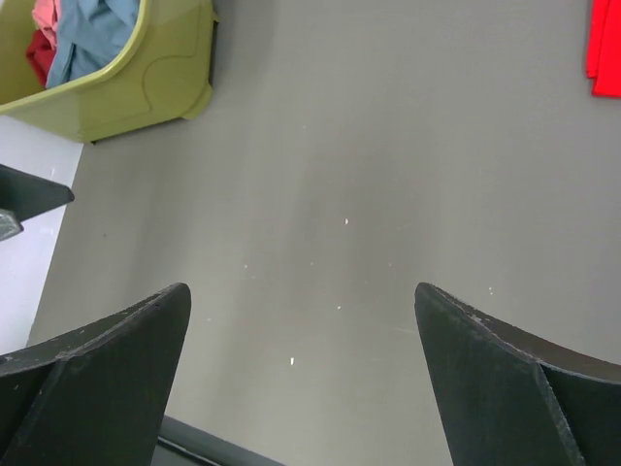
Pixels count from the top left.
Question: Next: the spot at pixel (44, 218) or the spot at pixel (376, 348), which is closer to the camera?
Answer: The spot at pixel (376, 348), by the look of it.

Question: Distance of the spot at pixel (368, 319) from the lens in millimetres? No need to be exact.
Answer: Around 443 millimeters.

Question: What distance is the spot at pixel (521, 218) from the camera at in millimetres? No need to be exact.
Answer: Somewhere near 398 millimeters.

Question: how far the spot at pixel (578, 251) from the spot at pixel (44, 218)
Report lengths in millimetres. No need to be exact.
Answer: They're about 880 millimeters apart.

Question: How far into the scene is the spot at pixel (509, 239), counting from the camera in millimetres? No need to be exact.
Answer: It's 398 millimeters away.

